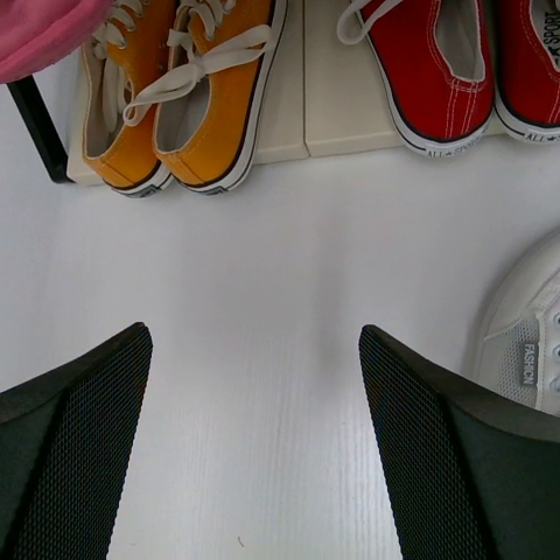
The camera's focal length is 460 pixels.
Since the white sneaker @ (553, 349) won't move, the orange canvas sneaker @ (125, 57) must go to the right in the image to meet it.
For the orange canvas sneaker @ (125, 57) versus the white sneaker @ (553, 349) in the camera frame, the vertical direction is up.
